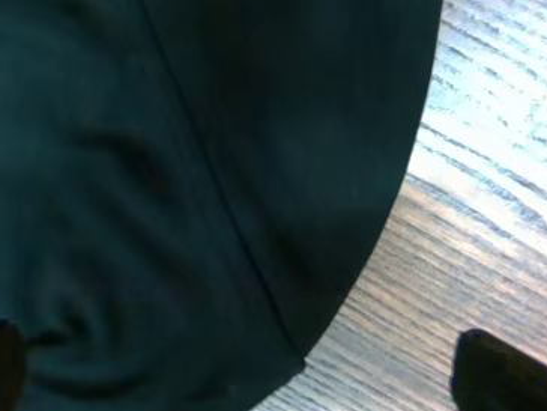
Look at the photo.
What's the z-distance of the garment at pixel column 92, row 91 from the camera? Reply in plain English.
The camera is separated from the garment at pixel column 92, row 91 by 15.4 cm.

The garment at pixel column 92, row 91, relative to the gripper: left side or right side? Reply in plain English.
The lateral correction needed for the garment at pixel column 92, row 91 is to the left.

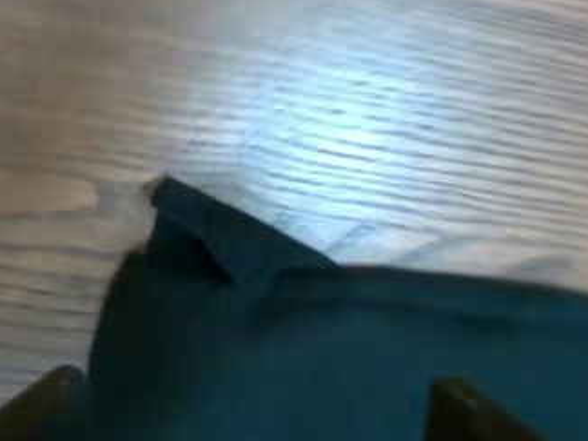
What's the z-distance of the black fabric at pixel column 273, row 352 from the camera? Reply in plain English.
The camera is separated from the black fabric at pixel column 273, row 352 by 22.5 cm.

